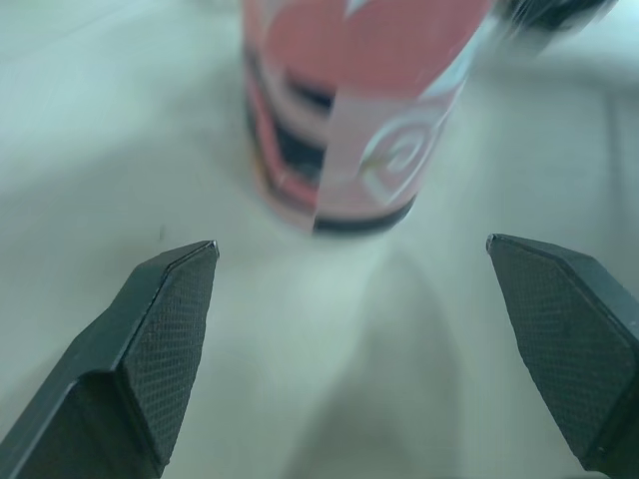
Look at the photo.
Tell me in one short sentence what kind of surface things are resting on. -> Things are resting on a pale, smooth, slightly shiny surface.
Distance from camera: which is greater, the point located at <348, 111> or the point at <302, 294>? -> point at <302, 294>
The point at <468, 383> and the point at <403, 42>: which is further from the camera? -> point at <468, 383>
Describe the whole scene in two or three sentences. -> A blurry pink, white and dark patterned cup-like container stands on a pale, smooth surface. Two dark, textured gripper fingers reach in from the lower left and right. A dark object is partly visible at the top right.
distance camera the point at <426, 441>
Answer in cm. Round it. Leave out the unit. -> 10
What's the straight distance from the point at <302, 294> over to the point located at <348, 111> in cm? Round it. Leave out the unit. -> 6
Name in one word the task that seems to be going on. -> Grasping
